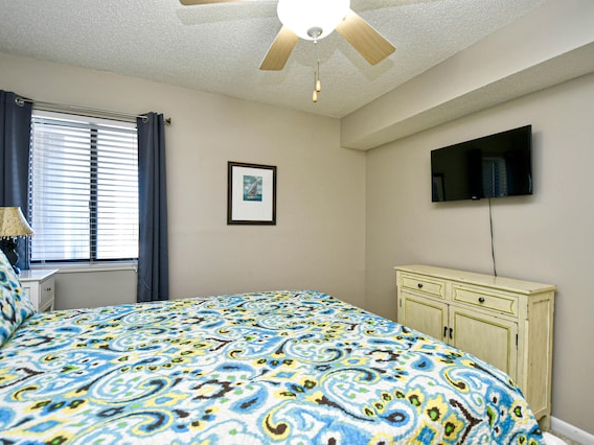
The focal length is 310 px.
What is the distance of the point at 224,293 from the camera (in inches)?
124

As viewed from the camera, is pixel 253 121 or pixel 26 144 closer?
pixel 26 144

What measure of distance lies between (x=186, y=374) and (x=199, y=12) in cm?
204

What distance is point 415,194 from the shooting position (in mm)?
3188

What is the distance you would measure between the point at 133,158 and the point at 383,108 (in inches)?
95.4

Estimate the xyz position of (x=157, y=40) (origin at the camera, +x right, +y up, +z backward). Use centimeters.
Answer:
(-100, 131, -222)

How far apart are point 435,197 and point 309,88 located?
5.15 feet

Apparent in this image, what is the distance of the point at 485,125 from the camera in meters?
2.53

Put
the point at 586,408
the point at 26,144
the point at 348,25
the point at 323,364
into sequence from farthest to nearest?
the point at 26,144
the point at 586,408
the point at 348,25
the point at 323,364

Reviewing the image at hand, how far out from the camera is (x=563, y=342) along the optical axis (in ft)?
6.59

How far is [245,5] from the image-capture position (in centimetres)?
186

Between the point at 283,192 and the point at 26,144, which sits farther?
the point at 283,192

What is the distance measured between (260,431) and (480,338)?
1907 mm

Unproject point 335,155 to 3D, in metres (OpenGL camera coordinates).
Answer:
(0.46, 0.82, -3.77)

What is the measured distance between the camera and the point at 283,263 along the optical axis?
3.47m

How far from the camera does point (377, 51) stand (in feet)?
5.70

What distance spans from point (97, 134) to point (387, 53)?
247cm

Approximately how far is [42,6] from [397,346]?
9.06 feet

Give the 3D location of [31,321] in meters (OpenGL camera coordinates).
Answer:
(-1.34, -0.50, -1.56)

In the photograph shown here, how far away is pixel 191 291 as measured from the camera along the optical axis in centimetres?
301

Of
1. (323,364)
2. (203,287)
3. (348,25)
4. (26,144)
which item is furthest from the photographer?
(203,287)

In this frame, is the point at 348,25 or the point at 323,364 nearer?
the point at 323,364

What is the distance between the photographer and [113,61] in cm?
251
